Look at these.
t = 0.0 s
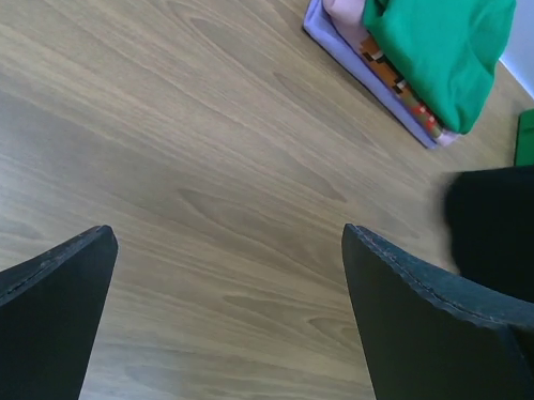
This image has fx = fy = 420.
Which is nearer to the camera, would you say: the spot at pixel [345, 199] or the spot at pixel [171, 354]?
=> The spot at pixel [171, 354]
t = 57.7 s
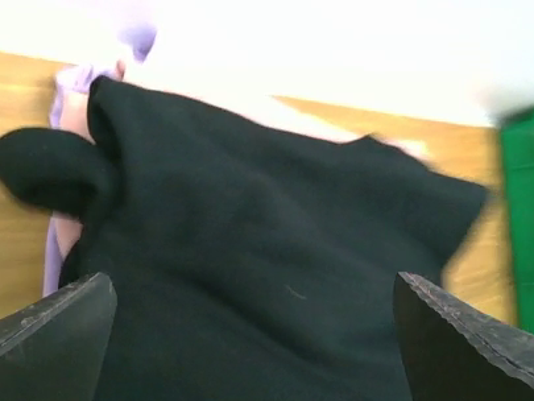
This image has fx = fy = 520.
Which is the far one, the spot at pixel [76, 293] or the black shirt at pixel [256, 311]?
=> The black shirt at pixel [256, 311]
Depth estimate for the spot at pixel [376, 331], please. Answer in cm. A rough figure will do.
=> About 26 centimeters
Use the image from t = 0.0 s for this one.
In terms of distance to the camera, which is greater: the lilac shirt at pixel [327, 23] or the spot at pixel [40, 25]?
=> The lilac shirt at pixel [327, 23]
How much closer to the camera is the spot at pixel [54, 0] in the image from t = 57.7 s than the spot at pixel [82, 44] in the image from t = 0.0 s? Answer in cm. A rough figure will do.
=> 5 centimeters
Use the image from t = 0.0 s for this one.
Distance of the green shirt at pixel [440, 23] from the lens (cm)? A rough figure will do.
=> About 45 centimeters
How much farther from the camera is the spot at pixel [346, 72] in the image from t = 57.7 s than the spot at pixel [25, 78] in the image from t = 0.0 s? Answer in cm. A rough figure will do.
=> 12 centimeters
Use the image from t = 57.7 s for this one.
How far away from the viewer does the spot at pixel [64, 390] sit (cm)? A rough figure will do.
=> About 11 centimeters
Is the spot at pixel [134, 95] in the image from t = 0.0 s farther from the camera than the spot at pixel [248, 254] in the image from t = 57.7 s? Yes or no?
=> Yes
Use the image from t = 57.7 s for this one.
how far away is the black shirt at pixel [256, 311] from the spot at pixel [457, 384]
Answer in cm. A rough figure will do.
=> About 14 centimeters
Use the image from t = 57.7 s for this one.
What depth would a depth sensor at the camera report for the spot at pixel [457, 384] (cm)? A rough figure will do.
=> About 10 centimeters
